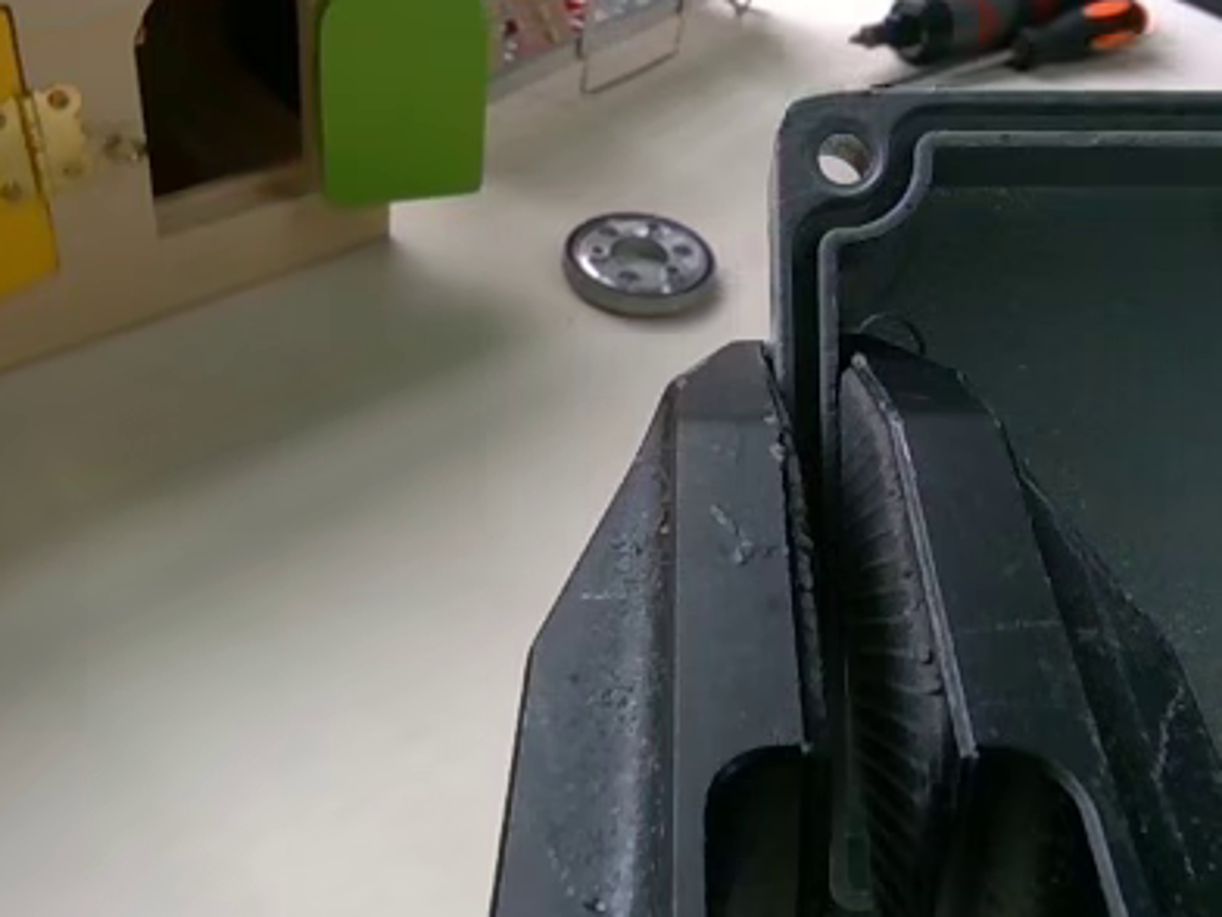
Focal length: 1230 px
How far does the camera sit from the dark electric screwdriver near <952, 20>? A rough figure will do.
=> Roughly 21 inches from the viewpoint.
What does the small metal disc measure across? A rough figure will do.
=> Roughly 2 inches.
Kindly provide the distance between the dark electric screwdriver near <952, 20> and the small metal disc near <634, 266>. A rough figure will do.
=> Around 9 inches, point to point.
